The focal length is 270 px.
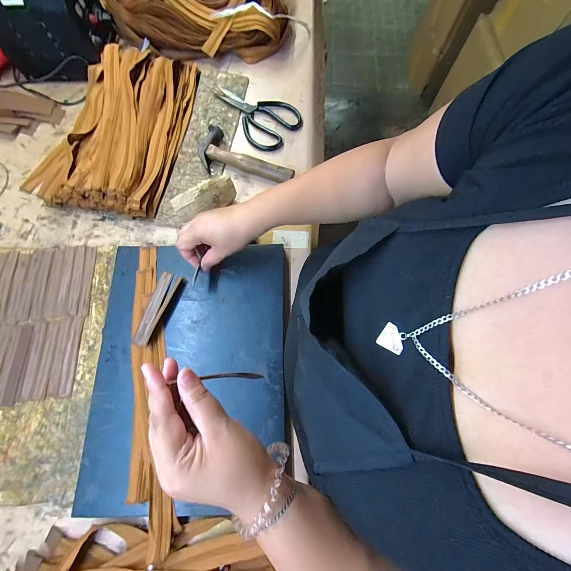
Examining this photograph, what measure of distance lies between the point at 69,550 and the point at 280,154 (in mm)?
721

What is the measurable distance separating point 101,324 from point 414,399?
48.4cm

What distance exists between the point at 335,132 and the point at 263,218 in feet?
4.470

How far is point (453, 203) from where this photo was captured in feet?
0.675

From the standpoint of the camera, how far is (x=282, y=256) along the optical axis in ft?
1.565

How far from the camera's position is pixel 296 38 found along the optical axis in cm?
65.3

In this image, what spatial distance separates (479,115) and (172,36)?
692 mm

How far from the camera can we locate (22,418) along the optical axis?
16.42 inches

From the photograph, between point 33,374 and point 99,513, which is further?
point 33,374

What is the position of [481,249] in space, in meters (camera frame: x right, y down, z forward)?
(0.134, -0.025, 0.184)

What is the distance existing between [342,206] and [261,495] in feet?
1.102

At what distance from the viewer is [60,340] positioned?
45.2 cm

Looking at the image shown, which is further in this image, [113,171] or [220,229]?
[113,171]

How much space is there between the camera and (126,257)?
1.561ft

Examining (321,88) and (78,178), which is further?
(321,88)

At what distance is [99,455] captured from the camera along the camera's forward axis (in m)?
0.386

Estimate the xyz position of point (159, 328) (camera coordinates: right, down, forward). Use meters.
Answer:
(-0.204, 0.070, 0.436)

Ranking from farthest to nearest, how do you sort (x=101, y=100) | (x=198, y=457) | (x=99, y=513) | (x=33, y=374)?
1. (x=101, y=100)
2. (x=33, y=374)
3. (x=99, y=513)
4. (x=198, y=457)

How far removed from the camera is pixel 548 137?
0.522 ft

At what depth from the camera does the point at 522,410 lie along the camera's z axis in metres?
0.154

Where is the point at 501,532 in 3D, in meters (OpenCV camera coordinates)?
(0.112, 0.128, 0.139)

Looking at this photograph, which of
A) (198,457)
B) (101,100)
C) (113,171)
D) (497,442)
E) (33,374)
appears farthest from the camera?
(101,100)

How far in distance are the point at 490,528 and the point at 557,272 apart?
14.5 centimetres
